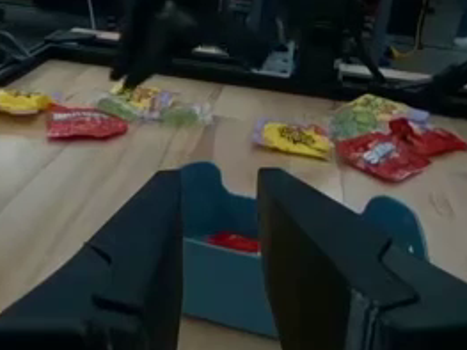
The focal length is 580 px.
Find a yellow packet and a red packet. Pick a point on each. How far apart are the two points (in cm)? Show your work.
Yellow packet: at (297, 139), depth ≈ 58.9 cm
Red packet: at (73, 121), depth ≈ 59.2 cm
Gap in the image plane ≈ 23.0 cm
Depth gap = 59.2 − 58.9 = 0.3 cm
Distance = √(gap in the image plane² + depth gap²) = √(23.0² + 0.3²) = 23.0 cm
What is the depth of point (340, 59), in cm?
77.1
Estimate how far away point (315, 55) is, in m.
0.731
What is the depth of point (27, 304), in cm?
6.1
